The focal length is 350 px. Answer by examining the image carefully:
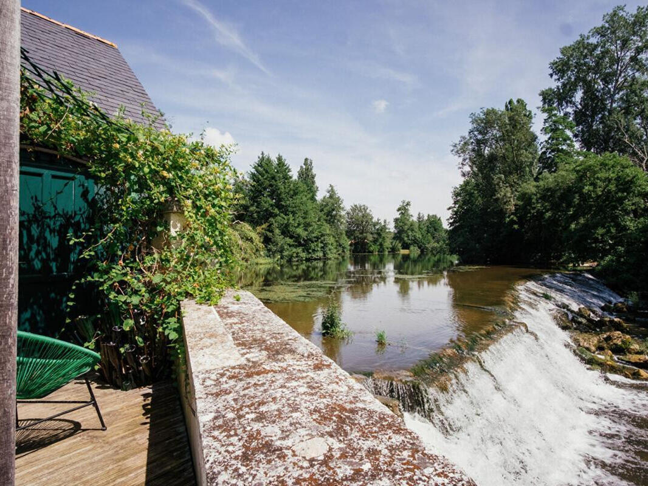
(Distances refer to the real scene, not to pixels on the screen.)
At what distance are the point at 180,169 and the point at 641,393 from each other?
9.65m

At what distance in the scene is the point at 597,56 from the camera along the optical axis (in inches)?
1078

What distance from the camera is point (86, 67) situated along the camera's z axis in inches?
237

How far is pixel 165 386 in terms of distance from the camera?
3277 mm

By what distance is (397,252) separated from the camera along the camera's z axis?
248 ft

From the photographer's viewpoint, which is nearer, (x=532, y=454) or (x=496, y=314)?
(x=532, y=454)

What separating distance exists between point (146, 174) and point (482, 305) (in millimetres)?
11528

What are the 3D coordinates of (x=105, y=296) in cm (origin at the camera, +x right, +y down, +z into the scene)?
(-219, 54, 354)

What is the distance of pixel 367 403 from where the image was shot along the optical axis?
1321 mm

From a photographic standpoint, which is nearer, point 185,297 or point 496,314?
point 185,297

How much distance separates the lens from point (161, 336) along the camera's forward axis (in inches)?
125

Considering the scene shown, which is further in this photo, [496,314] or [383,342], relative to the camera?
[496,314]

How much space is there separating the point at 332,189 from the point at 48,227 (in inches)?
2387

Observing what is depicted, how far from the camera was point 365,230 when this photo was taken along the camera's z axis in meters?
70.8

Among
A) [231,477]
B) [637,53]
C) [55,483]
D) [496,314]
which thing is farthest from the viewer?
[637,53]

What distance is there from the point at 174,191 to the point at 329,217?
191 feet

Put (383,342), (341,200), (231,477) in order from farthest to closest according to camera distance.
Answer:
1. (341,200)
2. (383,342)
3. (231,477)

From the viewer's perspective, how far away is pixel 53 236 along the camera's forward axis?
382 centimetres

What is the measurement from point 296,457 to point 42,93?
3918 mm

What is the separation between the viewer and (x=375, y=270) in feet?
99.1

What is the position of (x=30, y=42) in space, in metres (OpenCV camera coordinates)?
(-4.55, -3.10, 5.46)

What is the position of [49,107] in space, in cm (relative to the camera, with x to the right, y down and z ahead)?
(-252, -124, 324)

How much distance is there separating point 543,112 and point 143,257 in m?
37.0
